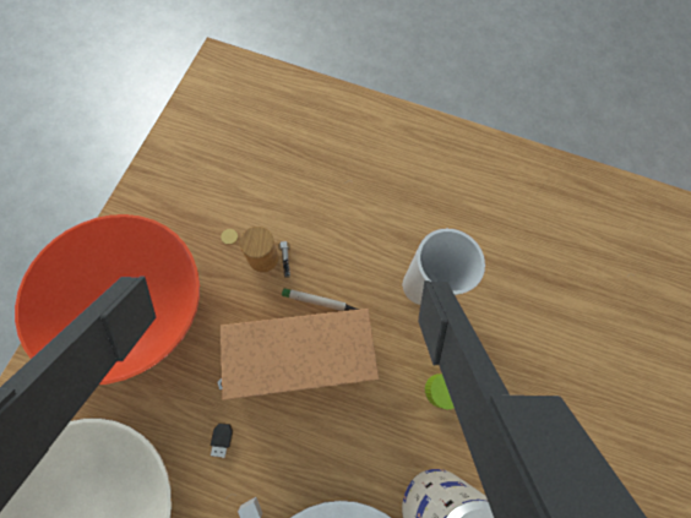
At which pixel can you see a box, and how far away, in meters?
(297, 353), 0.327 meters

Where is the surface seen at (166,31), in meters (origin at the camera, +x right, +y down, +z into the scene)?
(-0.700, -0.885, 1.384)

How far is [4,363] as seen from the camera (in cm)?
95.3

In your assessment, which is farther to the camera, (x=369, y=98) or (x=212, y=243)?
(x=369, y=98)

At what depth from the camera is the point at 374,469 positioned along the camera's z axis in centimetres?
36.2

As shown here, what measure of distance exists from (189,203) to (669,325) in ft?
2.023

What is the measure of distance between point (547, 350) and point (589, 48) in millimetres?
1697

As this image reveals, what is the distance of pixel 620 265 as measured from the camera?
465 millimetres

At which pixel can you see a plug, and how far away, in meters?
(221,439), 0.350 meters

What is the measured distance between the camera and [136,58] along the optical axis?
1.331 m

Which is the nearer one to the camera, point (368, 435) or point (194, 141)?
point (368, 435)

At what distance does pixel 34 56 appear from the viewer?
1294mm

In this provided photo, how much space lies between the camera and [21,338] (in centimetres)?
32.1

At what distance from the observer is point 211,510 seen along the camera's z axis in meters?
0.337

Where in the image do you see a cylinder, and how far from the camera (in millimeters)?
(259, 249), 372 millimeters

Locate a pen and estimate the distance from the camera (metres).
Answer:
[316,300], 0.405 metres

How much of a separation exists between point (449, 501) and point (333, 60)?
1494 millimetres

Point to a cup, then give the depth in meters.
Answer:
[445, 263], 0.402 meters

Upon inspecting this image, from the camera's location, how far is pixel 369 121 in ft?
1.657

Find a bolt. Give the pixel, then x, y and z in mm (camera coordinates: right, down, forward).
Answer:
(284,257), at (-73, -1, 418)

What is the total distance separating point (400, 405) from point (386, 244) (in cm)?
19.1

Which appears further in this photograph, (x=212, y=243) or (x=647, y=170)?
(x=647, y=170)

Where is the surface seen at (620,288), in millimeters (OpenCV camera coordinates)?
(348, 38, 454)
